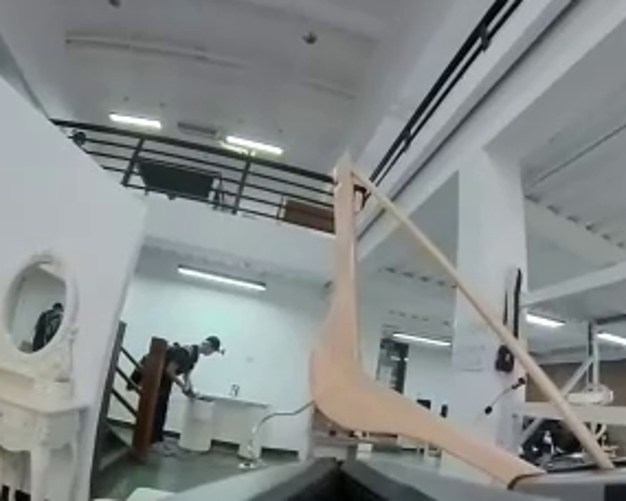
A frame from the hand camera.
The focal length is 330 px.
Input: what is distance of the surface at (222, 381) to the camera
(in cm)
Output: 438 cm.
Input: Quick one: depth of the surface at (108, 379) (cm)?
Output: 185 cm.
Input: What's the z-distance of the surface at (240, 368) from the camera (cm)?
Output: 449 cm.
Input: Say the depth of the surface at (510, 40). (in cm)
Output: 130 cm.
